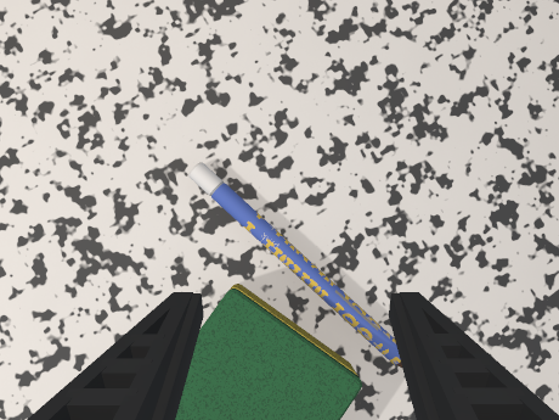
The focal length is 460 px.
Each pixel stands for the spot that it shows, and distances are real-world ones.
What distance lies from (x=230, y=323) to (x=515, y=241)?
0.136 metres

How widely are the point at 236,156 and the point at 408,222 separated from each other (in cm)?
8.5

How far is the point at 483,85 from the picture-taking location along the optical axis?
214 mm

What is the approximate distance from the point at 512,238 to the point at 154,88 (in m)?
0.179

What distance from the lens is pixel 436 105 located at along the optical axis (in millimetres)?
213

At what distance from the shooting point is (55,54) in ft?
0.696

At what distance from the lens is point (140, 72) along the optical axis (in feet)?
0.696

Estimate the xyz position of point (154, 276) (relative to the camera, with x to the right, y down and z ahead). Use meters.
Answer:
(-0.055, 0.030, 0.206)

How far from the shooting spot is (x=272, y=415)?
0.580ft

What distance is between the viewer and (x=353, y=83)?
21.3 cm

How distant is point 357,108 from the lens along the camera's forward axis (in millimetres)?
212

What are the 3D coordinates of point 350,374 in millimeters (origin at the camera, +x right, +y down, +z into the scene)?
(28, 64, 179)

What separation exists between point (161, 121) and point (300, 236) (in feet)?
0.270

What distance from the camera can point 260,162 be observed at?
0.210 m

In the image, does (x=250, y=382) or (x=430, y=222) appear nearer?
(x=250, y=382)
